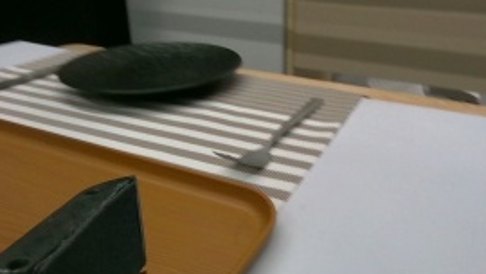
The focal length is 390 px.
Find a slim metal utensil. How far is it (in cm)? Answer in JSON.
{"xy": [258, 157], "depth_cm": 31.2}
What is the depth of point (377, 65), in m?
1.468
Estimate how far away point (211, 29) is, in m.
1.627
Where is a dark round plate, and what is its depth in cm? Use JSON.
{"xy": [157, 67], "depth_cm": 49.4}
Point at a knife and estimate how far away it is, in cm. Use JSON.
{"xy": [40, 73], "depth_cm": 49.0}
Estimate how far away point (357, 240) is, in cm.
23.1
